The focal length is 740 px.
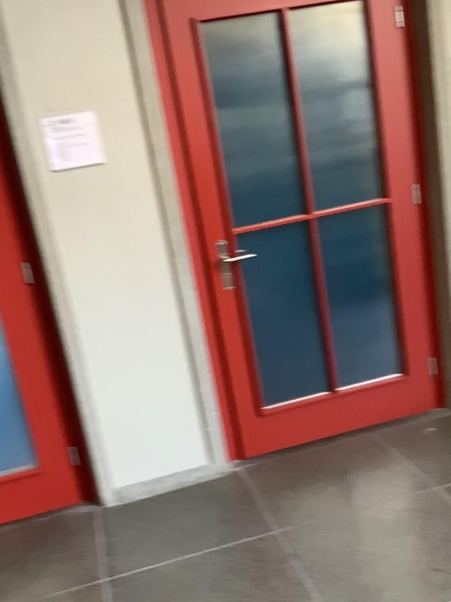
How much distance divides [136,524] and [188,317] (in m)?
0.93

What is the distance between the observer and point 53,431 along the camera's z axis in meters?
3.32

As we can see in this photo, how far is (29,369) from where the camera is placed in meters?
3.24

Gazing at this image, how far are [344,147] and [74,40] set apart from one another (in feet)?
4.36

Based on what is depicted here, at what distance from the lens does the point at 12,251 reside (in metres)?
3.15

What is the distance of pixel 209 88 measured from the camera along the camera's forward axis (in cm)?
322

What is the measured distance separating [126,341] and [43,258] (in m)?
0.50

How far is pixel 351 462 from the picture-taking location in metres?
3.35

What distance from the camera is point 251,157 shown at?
11.0ft

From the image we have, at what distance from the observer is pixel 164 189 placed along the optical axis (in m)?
3.19

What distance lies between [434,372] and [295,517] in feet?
3.96

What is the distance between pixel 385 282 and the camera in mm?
3604

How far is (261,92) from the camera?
3.31m

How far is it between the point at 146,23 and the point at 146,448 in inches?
72.4

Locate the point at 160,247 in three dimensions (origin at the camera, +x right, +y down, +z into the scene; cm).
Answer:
(-28, -23, 322)

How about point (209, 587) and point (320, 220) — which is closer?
point (209, 587)

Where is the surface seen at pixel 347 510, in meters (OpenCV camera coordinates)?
(0.50, 0.85, 2.93)

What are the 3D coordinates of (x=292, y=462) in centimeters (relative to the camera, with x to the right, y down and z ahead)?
(32, 77, 346)

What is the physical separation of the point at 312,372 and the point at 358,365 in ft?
0.78
